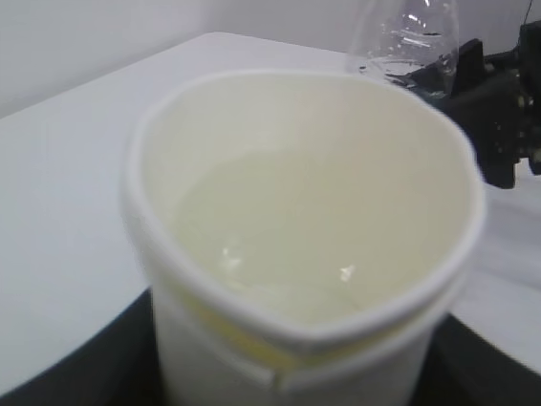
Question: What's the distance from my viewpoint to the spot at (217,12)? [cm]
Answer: 67.3

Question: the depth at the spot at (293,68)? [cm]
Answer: 55.8

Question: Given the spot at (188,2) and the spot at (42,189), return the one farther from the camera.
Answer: spot at (188,2)

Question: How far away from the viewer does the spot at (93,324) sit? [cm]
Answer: 23.4

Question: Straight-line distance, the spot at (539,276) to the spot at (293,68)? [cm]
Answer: 37.2

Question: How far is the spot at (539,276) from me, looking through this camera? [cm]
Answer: 27.5

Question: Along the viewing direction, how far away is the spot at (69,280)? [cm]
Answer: 25.6

